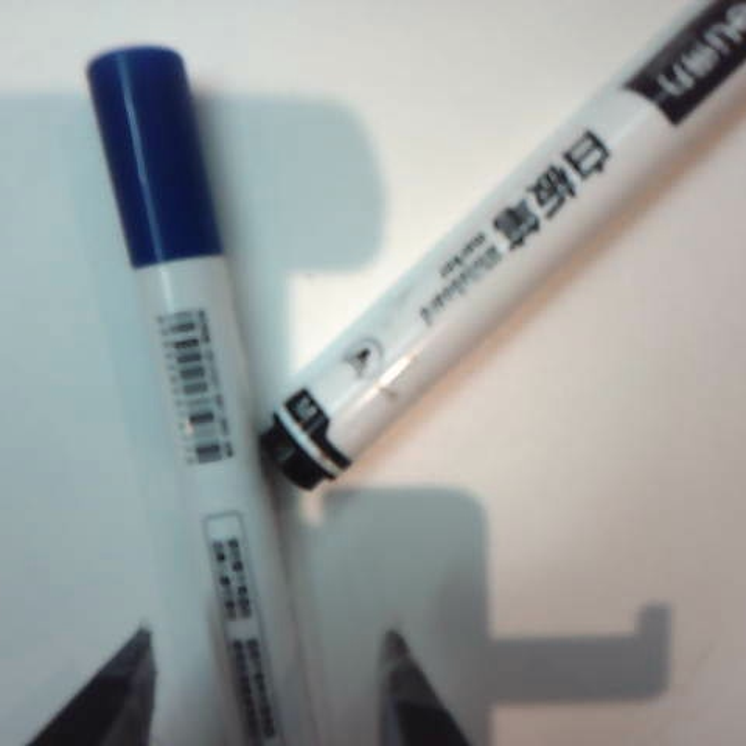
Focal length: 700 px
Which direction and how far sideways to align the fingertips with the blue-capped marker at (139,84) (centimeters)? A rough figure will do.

Best guess: 2 cm left.

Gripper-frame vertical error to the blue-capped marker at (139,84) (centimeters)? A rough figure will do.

Move the gripper 7 cm up.

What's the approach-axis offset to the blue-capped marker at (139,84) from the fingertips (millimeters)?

The blue-capped marker at (139,84): 47 mm.

